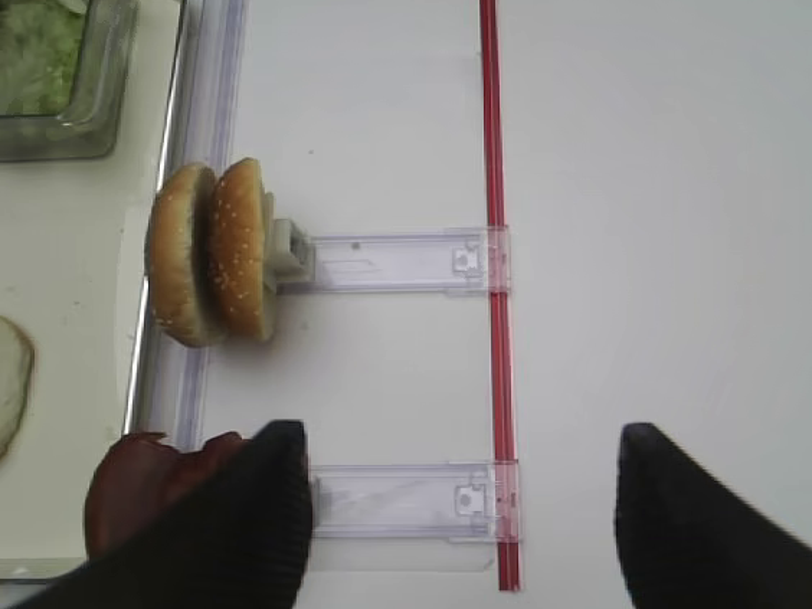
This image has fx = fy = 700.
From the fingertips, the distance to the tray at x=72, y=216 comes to 37.4 cm.
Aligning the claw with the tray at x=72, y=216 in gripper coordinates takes 22.4 cm to the left and 4.1 cm down.
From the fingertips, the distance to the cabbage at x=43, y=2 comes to 44.6 cm.
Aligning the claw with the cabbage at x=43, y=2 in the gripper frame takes 25.1 cm to the left and 7.4 cm up.
